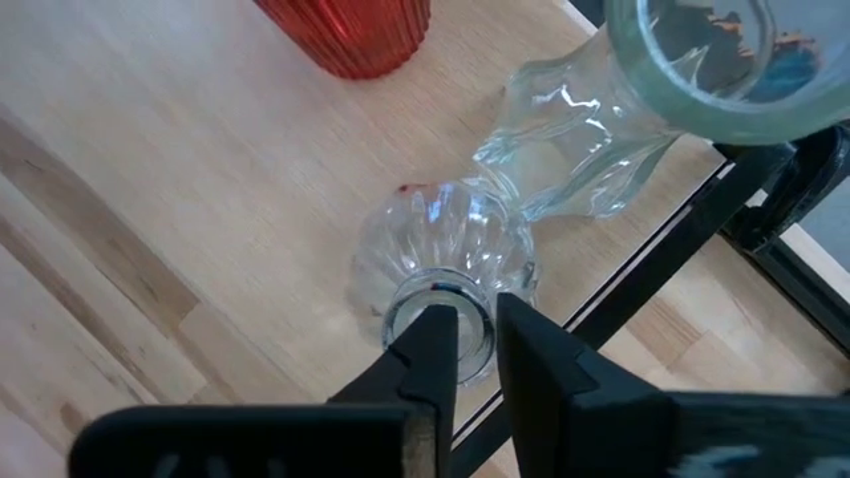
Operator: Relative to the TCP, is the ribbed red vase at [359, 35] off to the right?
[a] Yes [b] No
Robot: b
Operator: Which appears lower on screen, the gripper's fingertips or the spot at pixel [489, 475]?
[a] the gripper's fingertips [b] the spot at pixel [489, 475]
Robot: b
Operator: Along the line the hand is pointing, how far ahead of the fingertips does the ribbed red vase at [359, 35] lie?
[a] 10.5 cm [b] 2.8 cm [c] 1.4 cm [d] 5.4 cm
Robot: d
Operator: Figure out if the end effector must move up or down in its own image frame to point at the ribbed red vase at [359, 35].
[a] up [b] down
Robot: a
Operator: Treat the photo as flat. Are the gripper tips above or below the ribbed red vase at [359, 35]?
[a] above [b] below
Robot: b
